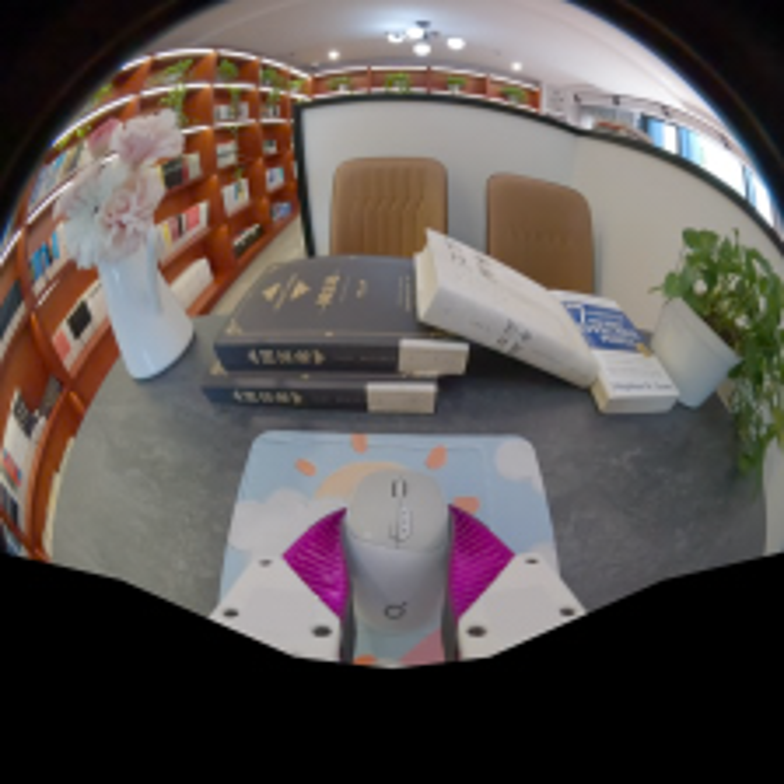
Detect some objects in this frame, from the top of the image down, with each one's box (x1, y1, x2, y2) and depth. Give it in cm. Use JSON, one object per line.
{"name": "brown leather chair", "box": [329, 158, 448, 256], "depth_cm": 94.8}
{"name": "brown leather chair", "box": [486, 175, 595, 294], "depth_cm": 75.2}
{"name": "white thick book", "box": [413, 228, 598, 388], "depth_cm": 23.5}
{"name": "dark gray hardcover book", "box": [214, 256, 469, 378], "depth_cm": 28.1}
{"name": "white thick book", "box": [553, 290, 679, 413], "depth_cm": 27.2}
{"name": "dark gray hardcover book", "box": [203, 360, 438, 413], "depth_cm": 27.1}

